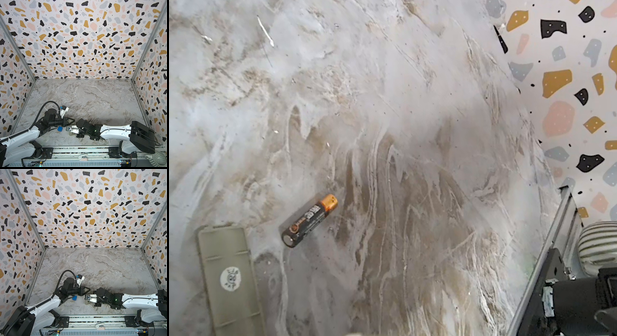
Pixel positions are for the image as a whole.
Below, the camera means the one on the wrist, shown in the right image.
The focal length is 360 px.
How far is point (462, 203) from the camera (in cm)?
36.7
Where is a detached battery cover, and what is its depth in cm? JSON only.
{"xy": [232, 290], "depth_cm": 17.3}
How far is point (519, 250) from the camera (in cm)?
44.3
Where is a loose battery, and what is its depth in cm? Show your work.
Location: (310, 220)
Edges: (285, 242), (334, 196)
Span in the image = sqrt((334 - 285)^2 + (242 - 196)^2) = 67 px
Actual span: about 4.1 cm
Depth = focal length * actual span / span in the image = 360 * 4.1 / 67 = 22.0 cm
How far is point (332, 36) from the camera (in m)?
0.280
